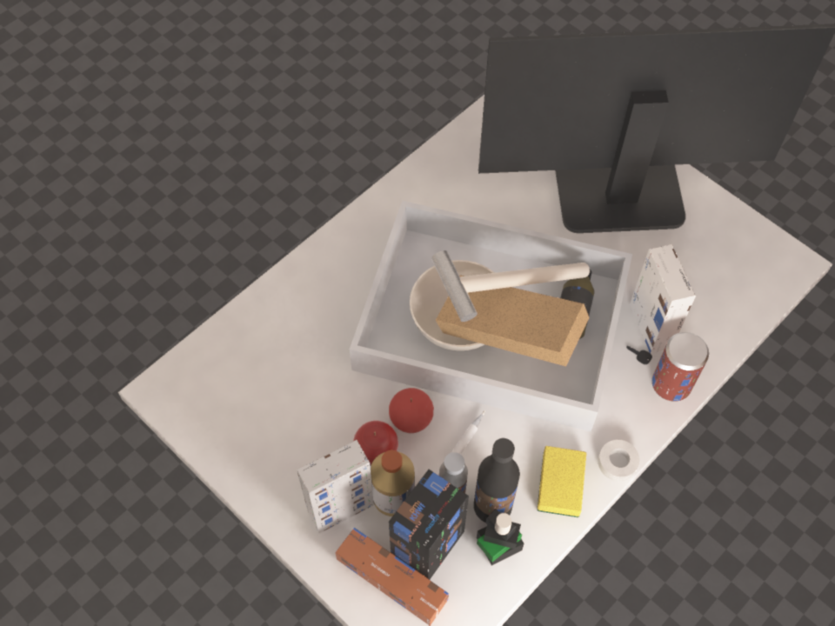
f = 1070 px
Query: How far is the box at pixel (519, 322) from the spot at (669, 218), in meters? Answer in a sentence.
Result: My estimate is 0.42 m.
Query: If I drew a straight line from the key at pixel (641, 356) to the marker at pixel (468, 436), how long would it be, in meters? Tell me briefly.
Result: Just about 0.33 m.
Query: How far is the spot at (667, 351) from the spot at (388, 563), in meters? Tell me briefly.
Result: roughly 0.53 m
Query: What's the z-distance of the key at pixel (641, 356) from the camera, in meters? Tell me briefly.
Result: Approximately 1.76 m.
